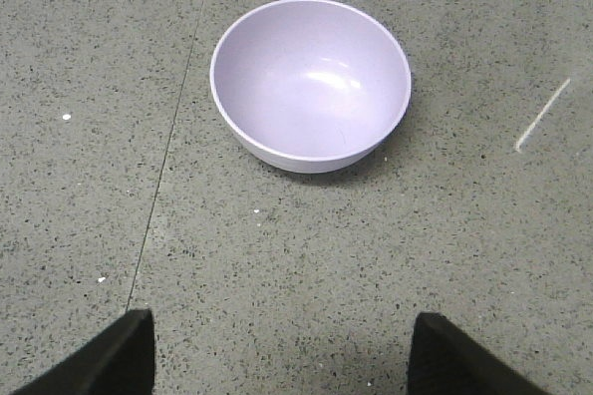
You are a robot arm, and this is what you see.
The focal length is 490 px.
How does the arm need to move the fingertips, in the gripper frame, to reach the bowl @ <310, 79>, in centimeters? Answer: 2 to the right, then 4 up, then 29 forward
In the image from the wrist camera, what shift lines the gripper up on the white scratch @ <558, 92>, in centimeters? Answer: 23 to the right, then 2 up
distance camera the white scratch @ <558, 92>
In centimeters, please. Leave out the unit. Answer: 41
